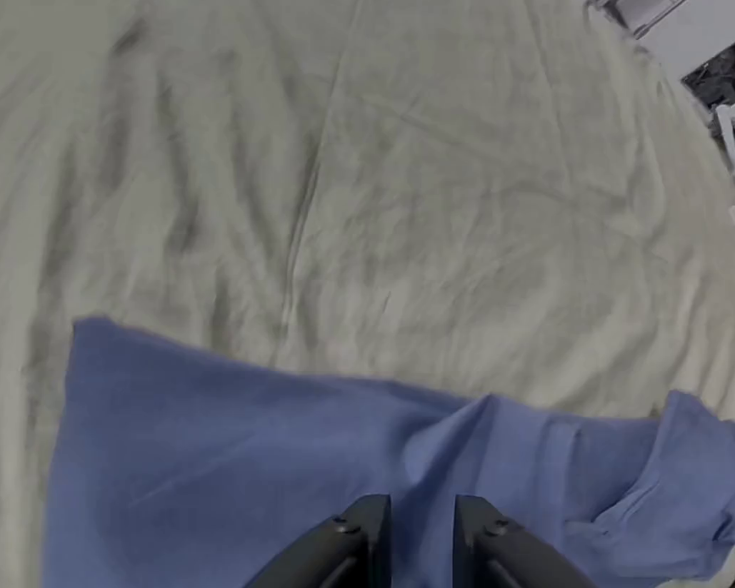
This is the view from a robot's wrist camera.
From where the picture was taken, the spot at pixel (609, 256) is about 10.9 inches away.
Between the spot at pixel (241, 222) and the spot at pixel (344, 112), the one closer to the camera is the spot at pixel (241, 222).
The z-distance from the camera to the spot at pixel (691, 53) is 70.9 inches.
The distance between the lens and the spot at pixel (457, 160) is 9.4 inches.
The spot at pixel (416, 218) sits 8.2 inches from the camera.
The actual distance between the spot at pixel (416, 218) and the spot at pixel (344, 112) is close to 2.9 inches.
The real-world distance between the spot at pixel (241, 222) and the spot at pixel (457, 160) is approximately 5.5 inches.
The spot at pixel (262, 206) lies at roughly 6.9 inches from the camera.
